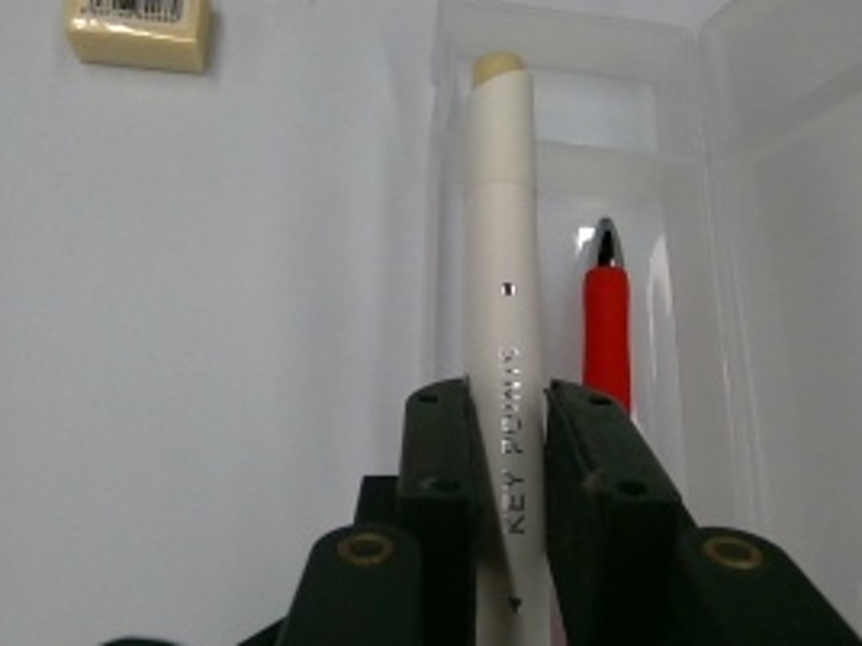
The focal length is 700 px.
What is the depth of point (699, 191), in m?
0.20
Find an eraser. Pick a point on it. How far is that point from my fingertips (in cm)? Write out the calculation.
Where the fingertips would meet: pixel (491, 426), depth ≈ 11.2 cm
Eraser: pixel (127, 33), depth ≈ 17.5 cm
Ahead = object depth − fingertip depth = 17.5 − 11.2 = 6.3 cm
Right of the fingertips ≈ -8.7 cm
Down from the fingertips ≈ -9.5 cm
Distance = √(ahead² + right² + down²) = √(6.3² + (-8.7)² + (-9.5)²) = 14.3 cm
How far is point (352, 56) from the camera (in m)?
0.20
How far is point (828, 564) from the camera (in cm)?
17.3
